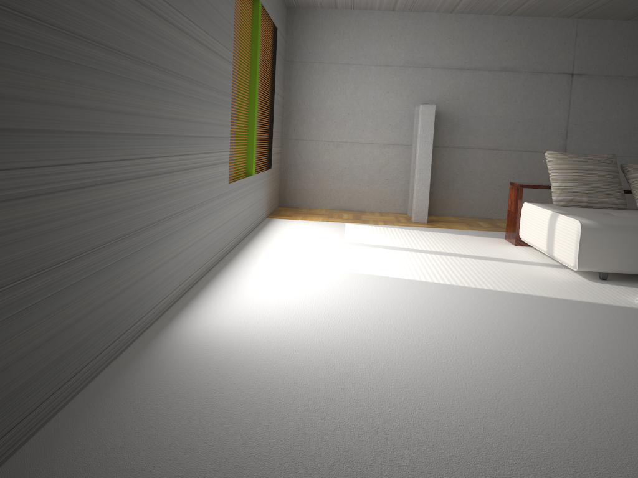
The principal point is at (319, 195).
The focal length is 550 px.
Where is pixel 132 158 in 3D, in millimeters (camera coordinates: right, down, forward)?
(-925, -182, 2731)

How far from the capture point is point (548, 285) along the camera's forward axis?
4.56 m

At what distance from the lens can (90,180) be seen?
229 cm

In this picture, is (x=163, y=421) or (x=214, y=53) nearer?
(x=163, y=421)

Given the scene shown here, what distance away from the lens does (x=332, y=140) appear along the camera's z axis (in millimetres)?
8766

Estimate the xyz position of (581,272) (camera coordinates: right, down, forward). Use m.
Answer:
(2.46, 0.72, 5.15)

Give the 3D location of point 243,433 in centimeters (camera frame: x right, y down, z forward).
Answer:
(-28, 89, 206)

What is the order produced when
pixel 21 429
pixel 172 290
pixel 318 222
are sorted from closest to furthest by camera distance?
pixel 21 429 → pixel 172 290 → pixel 318 222

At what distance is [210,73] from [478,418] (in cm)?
300

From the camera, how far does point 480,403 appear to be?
94.7 inches

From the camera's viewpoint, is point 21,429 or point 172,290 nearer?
point 21,429

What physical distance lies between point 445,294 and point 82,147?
2.87 meters

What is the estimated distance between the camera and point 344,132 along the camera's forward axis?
28.7 ft

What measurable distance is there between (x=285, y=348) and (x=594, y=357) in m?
1.68

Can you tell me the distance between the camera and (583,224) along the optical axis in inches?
188

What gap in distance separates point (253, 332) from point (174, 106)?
1.42 meters

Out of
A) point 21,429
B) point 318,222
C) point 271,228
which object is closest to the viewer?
point 21,429

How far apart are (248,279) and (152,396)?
1.98m

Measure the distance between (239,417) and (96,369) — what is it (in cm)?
75

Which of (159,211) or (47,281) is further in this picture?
(159,211)

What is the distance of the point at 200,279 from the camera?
4201mm

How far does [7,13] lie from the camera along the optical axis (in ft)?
5.54

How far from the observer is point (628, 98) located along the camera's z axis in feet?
27.8
